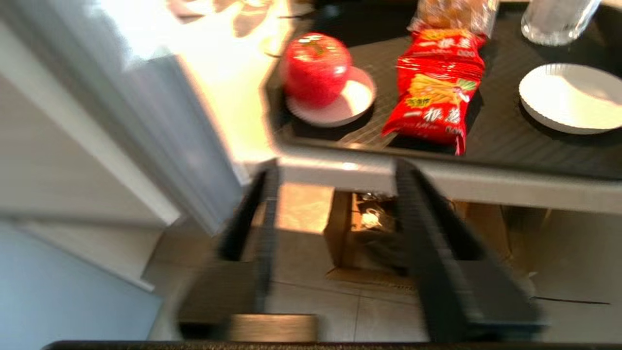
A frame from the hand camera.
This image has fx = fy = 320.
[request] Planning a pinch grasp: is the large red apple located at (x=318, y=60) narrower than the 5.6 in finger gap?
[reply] Yes
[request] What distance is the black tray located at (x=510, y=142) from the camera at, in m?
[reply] Roughly 0.331 m
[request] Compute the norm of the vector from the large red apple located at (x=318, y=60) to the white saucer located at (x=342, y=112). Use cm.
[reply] Roughly 6.7 cm
